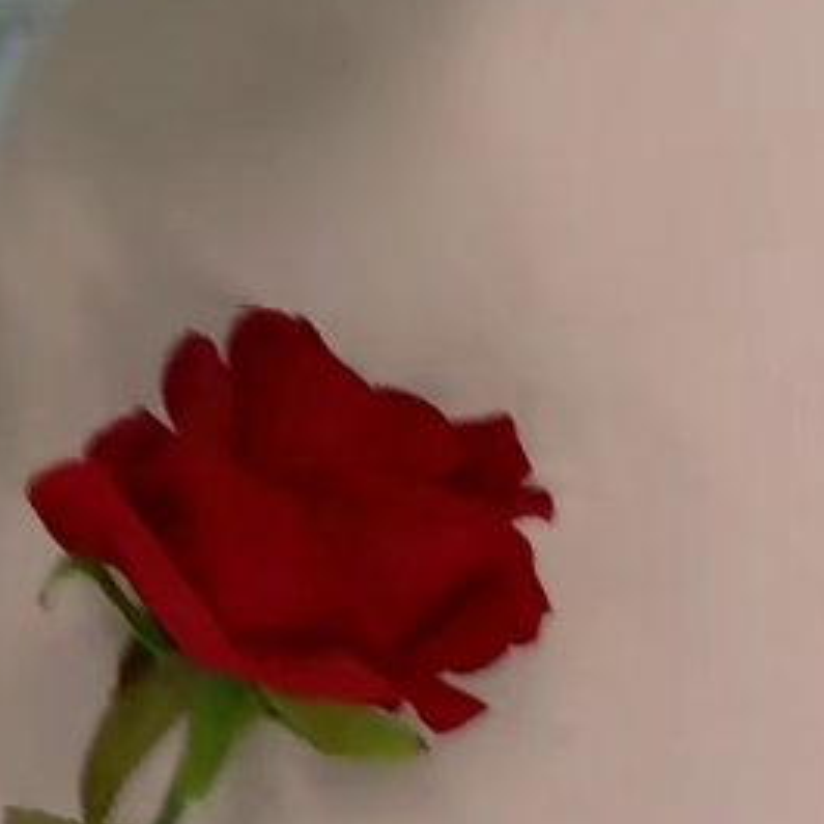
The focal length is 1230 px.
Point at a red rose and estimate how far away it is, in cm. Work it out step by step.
Location: (312, 520)
Opposite edges: (112, 427), (539, 630)
Apparent span = √((539 - 112)² + (630 - 427)²) = 473 px
True span ≈ 8.3 cm
Distance from the camera = focal length × true span / apparent span = 1230 × 8.3 / 473 = 21.6 cm
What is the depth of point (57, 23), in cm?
25.7
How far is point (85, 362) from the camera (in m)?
0.267
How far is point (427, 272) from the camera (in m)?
0.250
